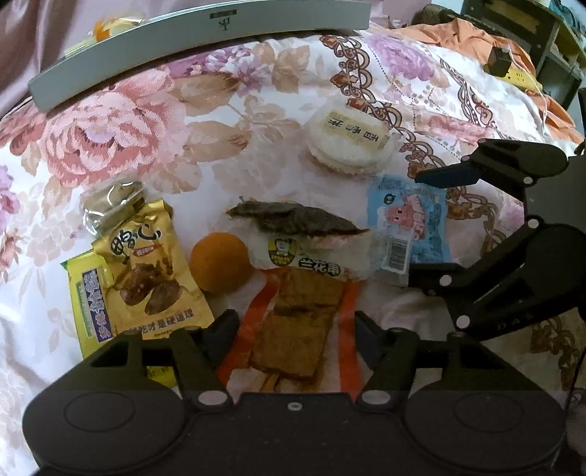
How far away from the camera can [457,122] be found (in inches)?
10.06

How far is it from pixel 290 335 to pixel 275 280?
1.46 inches

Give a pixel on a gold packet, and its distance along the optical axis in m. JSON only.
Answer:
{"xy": [150, 274], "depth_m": 0.153}

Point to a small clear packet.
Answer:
[109, 206]

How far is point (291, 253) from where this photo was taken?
17.0 centimetres

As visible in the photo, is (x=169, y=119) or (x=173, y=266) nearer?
(x=173, y=266)

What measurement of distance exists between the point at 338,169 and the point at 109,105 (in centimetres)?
21.0

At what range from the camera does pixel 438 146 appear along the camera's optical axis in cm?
24.6

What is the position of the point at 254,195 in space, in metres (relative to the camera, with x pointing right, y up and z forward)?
(-0.028, 0.032, 0.201)

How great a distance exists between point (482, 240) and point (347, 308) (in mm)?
130

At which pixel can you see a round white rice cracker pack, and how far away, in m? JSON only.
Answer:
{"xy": [349, 142], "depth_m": 0.212}

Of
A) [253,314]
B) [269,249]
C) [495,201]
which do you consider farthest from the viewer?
[495,201]

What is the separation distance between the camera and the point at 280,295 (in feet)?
0.501

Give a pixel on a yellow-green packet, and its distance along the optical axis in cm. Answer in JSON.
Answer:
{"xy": [87, 296], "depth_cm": 13.9}

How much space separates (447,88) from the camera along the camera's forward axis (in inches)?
11.03

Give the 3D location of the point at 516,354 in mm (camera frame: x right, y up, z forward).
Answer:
(161, -81, 137)

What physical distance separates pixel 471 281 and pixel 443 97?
0.282 meters

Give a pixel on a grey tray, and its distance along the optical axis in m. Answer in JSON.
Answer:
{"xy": [203, 30], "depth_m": 0.181}

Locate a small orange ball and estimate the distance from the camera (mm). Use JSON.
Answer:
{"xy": [219, 261], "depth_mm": 152}

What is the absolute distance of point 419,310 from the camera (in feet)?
0.504

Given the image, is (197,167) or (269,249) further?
(197,167)

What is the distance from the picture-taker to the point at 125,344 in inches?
3.00

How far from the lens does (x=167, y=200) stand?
0.193 m
